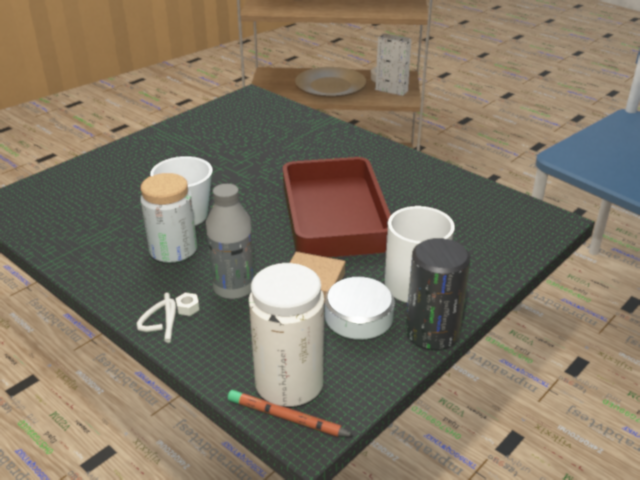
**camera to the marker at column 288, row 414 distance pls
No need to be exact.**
79cm

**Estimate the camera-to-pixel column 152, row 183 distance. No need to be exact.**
98cm

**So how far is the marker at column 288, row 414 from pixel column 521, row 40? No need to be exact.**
323cm

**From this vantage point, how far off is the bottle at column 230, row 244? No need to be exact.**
91cm

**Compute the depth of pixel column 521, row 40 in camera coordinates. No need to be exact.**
363cm

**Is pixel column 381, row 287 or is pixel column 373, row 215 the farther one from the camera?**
Pixel column 373, row 215

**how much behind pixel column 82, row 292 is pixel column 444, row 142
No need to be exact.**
180cm

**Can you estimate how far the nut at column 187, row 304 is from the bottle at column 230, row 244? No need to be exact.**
10cm

